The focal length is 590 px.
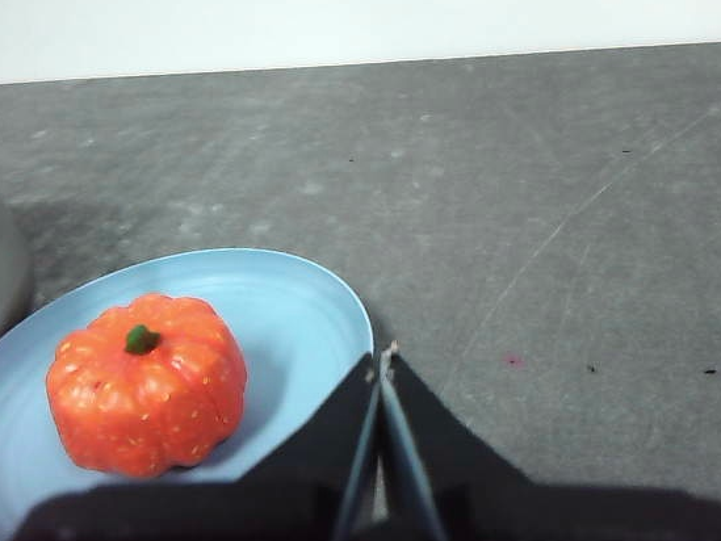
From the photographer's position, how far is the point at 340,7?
721 millimetres

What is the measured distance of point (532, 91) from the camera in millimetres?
598

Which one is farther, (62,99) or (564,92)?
(62,99)

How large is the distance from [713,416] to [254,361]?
0.217 m

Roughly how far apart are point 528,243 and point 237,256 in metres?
0.183

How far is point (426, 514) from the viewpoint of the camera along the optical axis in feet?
0.258

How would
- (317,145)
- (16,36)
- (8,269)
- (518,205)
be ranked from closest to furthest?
1. (8,269)
2. (518,205)
3. (317,145)
4. (16,36)

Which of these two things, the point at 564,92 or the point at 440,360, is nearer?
the point at 440,360

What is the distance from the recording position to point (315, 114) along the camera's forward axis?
61.5 cm

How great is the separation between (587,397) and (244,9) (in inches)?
25.91

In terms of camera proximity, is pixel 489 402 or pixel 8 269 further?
pixel 8 269

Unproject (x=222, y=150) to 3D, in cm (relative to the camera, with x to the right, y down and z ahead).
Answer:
(-13.0, -11.4, 56.1)

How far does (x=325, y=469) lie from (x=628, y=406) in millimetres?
222

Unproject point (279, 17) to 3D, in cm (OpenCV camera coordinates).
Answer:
(-10.2, -31.8, 74.1)

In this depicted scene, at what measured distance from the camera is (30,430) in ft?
0.958

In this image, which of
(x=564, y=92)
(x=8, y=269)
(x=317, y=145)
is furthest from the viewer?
(x=564, y=92)

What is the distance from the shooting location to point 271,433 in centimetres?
27.2

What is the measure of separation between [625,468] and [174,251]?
31.3 centimetres

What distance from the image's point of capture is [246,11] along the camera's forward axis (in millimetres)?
743

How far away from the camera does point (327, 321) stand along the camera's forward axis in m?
0.324

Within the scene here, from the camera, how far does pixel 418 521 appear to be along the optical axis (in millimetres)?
84

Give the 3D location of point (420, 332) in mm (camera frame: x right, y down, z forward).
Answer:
(33, 34, 320)

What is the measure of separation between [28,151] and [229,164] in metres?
0.236
